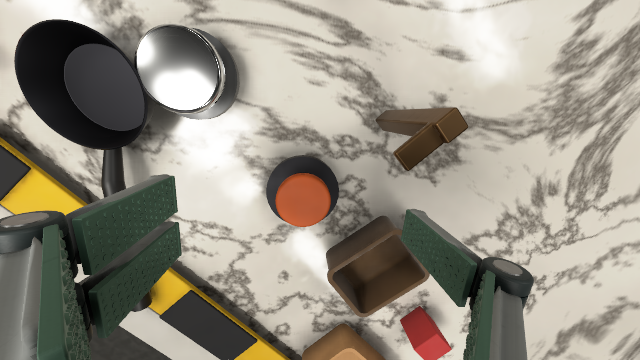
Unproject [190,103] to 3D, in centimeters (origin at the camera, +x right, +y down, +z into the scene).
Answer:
(-12.1, -7.1, 21.8)

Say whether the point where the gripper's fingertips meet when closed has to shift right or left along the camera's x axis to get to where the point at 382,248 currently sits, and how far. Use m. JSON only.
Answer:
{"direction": "right", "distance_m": 0.104}

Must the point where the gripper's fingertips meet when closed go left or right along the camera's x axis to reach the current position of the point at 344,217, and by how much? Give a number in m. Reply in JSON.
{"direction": "right", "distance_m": 0.050}

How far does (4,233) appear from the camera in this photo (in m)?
0.077

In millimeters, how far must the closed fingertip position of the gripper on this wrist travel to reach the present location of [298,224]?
86

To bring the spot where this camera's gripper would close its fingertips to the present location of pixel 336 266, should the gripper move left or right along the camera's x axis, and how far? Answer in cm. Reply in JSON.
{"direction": "right", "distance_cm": 3.7}

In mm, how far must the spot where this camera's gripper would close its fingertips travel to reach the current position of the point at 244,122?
151

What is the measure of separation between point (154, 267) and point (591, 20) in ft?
1.607

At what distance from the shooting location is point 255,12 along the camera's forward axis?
23.8 cm

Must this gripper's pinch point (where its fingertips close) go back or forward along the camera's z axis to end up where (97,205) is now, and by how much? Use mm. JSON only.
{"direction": "back", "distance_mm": 68}

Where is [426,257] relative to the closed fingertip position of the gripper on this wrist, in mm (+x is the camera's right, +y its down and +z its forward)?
(85, 19, -25)

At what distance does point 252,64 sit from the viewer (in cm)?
25.1

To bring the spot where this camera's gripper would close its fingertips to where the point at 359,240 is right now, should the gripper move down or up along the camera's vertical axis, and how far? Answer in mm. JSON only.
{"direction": "down", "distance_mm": 45}

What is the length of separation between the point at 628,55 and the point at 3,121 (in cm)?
71.3

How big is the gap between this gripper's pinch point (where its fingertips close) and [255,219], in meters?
0.144

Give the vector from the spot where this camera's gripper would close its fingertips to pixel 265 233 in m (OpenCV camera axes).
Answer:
(-0.054, 0.040, 0.134)

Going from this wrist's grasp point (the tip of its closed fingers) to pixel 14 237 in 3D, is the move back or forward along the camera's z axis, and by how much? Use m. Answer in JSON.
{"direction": "back", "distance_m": 0.094}

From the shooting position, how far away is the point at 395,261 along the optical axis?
1.083ft

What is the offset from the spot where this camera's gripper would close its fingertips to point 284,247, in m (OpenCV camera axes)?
(-0.030, 0.061, 0.142)

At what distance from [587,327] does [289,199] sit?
57.2 centimetres
